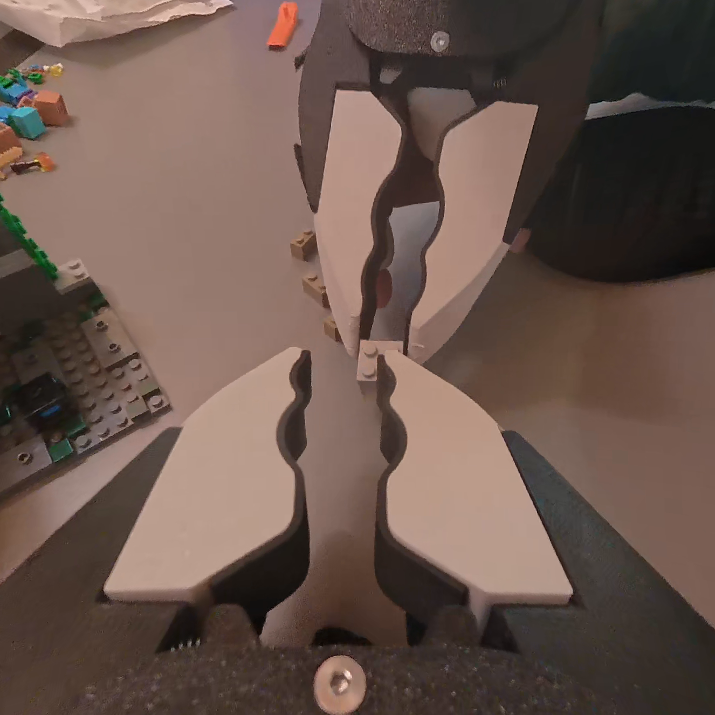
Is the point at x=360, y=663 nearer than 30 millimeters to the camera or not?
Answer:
No
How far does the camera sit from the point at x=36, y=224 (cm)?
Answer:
26.1
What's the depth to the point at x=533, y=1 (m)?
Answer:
0.135
